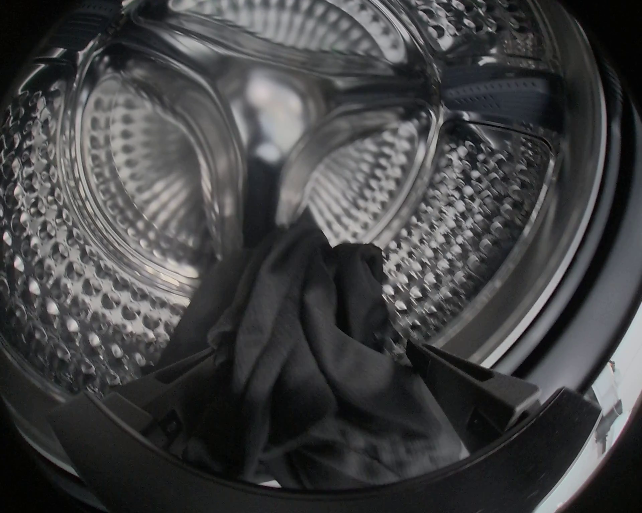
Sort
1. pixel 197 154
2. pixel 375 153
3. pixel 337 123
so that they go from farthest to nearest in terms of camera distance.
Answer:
pixel 375 153 > pixel 337 123 > pixel 197 154

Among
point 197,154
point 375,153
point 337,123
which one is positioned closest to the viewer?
point 197,154

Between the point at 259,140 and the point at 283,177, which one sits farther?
the point at 283,177

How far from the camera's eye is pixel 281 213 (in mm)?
183

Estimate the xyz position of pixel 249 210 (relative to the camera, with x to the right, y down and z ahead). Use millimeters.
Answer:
(-74, -48, 171)

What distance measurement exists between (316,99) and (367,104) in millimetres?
62

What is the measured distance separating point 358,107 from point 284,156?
100 mm

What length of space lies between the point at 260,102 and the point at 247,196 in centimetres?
9.1

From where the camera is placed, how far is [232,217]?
0.557 ft

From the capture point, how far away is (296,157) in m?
0.159

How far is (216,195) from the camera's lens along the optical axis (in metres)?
0.156

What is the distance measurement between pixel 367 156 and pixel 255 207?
15.8cm

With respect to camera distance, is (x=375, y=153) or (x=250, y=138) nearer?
(x=250, y=138)

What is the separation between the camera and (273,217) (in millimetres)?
180

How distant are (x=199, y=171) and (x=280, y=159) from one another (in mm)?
83

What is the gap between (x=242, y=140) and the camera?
0.132 meters

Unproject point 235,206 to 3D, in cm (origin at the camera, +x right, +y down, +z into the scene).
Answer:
(-8.8, -5.1, 16.5)

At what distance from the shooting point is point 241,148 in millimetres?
136

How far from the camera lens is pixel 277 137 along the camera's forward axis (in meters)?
0.142

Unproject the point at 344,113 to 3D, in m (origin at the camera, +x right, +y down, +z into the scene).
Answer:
(0.026, -0.150, 0.150)

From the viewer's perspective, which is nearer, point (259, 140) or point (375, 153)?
point (259, 140)

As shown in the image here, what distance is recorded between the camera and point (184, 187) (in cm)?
14.2

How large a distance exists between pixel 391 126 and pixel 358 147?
0.184ft
